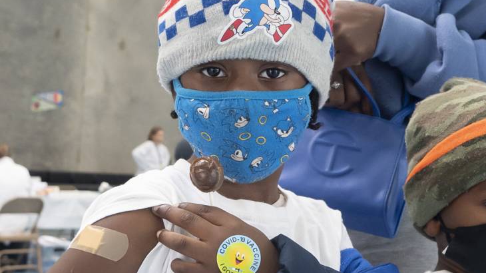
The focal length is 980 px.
Question: Work out whether the blue handbag at column 354, row 166 or the knit beanie hat at column 247, row 10 is the more distant one.
Answer: the blue handbag

Question: From the blue face mask at column 243, row 127, how far is the camouflage beanie hat at column 476, row 144? (Unit: feet) Roughly is fine.
Answer: 1 ft

Question: the blue face mask at column 243, row 127 or the spot at column 447, row 34 nearer to camera
Answer: the blue face mask at column 243, row 127

Question: how about the camouflage beanie hat at column 476, row 144, is it farther than 1.7 ft from the camera
Yes or no?
Answer: yes

